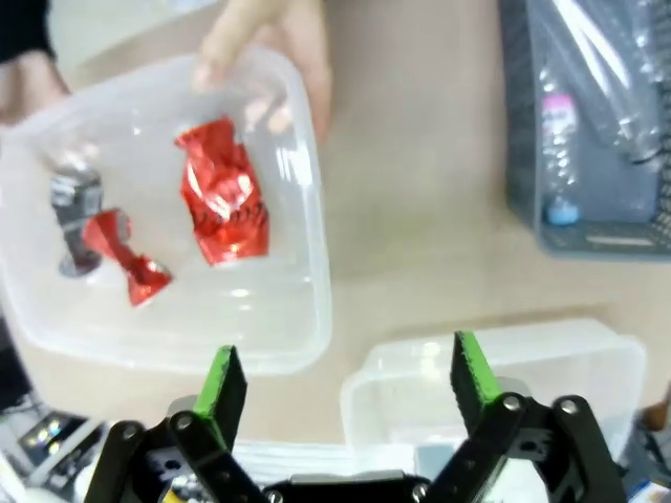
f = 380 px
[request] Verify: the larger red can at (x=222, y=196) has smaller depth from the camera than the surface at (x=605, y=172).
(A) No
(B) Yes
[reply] (B)
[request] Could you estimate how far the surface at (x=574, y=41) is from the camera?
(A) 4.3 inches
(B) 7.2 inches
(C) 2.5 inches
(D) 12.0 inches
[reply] (D)
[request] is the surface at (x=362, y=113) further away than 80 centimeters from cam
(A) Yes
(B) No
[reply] (B)
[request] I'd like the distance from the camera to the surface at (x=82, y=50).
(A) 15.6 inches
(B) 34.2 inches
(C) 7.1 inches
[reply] (A)
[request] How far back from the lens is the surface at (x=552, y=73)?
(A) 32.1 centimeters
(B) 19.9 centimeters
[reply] (A)
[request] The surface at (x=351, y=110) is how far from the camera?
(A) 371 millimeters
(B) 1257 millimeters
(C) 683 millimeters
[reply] (A)
